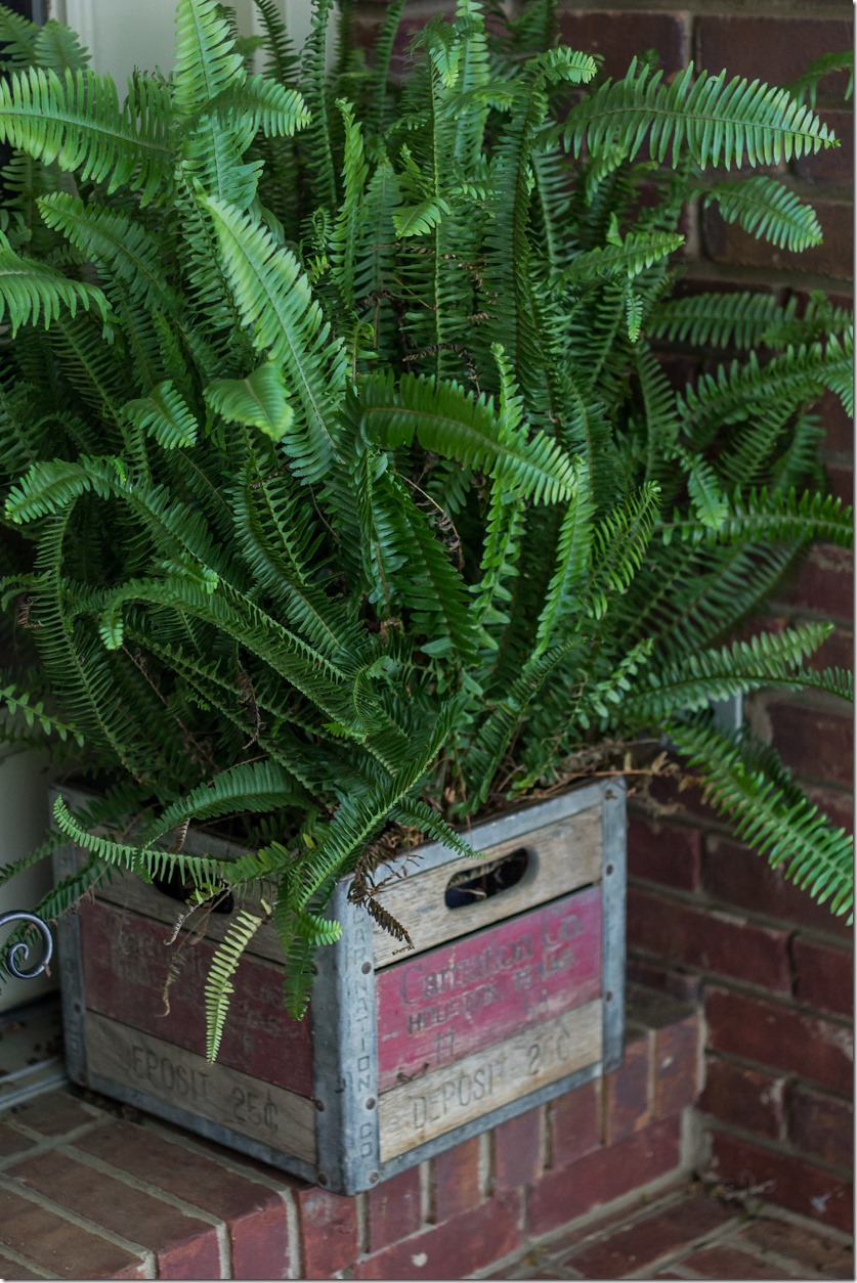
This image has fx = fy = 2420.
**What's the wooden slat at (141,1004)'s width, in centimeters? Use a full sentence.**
The real width of the wooden slat at (141,1004) is roughly 8.7 centimeters.

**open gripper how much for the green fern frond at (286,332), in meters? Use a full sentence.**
The width across the green fern frond at (286,332) works out to 0.050 meters.

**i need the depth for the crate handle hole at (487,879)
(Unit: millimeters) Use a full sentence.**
Looking through the camera, the crate handle hole at (487,879) is about 2002 millimeters away.

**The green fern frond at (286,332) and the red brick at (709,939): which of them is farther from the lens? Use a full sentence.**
Looking at the green fern frond at (286,332) and the red brick at (709,939), the one further back is the red brick.

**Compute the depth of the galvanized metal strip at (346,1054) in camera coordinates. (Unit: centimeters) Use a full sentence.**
The z-distance from the camera to the galvanized metal strip at (346,1054) is 185.8 centimeters.

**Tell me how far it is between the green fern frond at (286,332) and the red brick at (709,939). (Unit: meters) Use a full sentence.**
The segment joining the green fern frond at (286,332) and the red brick at (709,939) has a length of 0.843 meters.

